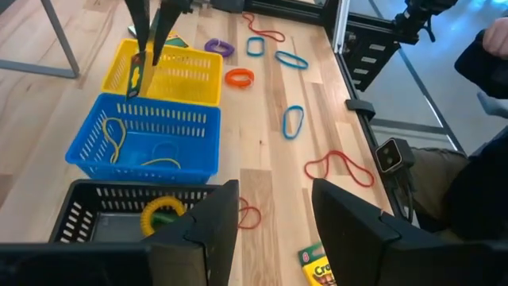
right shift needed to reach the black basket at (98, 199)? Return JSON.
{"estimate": false}
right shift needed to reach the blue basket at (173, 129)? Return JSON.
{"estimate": false}
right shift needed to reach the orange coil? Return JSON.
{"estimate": false}
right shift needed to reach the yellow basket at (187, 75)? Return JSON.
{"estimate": false}
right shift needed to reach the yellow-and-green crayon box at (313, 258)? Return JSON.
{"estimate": true}
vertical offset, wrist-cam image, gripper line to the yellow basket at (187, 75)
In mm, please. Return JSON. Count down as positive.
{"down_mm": -18}
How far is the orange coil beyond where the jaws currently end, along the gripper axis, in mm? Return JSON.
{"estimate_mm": 382}
